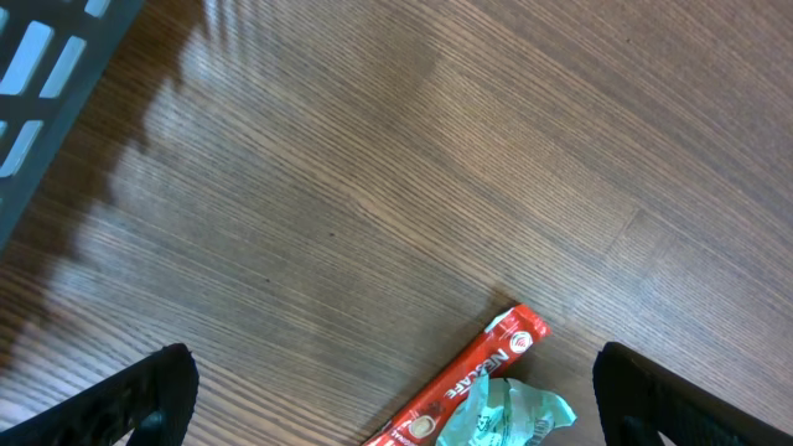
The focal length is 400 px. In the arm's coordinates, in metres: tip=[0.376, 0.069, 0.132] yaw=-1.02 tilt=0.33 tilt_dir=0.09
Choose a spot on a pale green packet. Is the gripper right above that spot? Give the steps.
Pale green packet: pixel (508, 415)
Spot straight below the gripper: (359, 241)
Gap right in the image ≈ 0.080 m
Gap up in the image ≈ -0.093 m
Image right, in the arm's axes = (cos(yaw), sin(yaw)) = (cos(-1.02), sin(-1.02)) = (0.523, -0.852)
Image up, in the arm's axes = (-sin(yaw), cos(yaw)) = (0.852, 0.523)
Move = gap right · image right + gap up · image up = 0.080 · (0.523, -0.852) + (-0.093) · (0.852, 0.523) = (-0.037, -0.117) m
Goal = tip + move = (0.376, 0.069) + (-0.037, -0.117) = (0.339, -0.048) m
Length of the move = √((-0.037)² + (-0.117)²) = 0.123 m
Lined up (within 0.02 m)? 0.123 ≥ 0.02, so no
